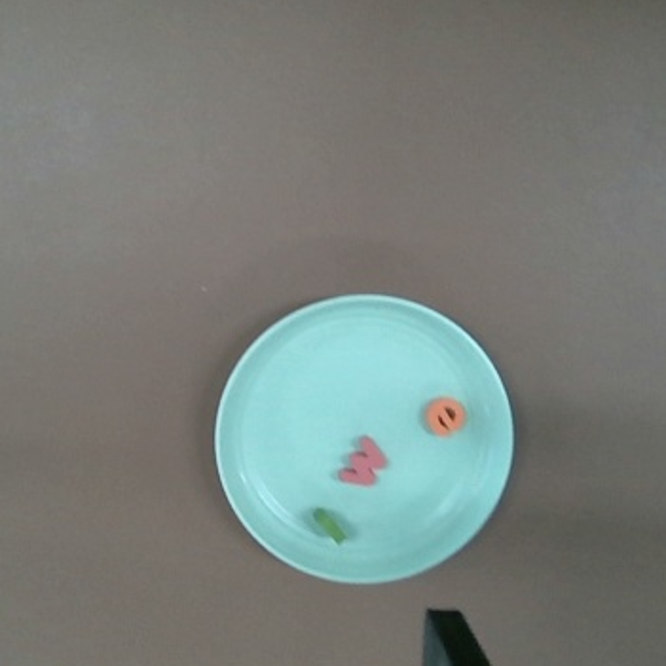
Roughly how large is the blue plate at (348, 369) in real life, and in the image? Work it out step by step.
Real size ≈ 19.7 cm
Opposite edges: (217, 439), (511, 439)
Size in pixels = 511 − 217 = 294 px
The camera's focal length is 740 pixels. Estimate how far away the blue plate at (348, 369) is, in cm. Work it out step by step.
Distance from the camera = focal length × real size / size in pixels = 740 × 19.7 / 294 = 49.6 cm
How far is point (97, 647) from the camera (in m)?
0.56
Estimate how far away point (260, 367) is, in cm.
50.0
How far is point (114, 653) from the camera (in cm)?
55.5
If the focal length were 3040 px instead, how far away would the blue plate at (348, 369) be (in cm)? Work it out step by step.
Distance from the camera = focal length × real size / size in pixels = 3040 × 19.7 / 294 = 203.7 cm
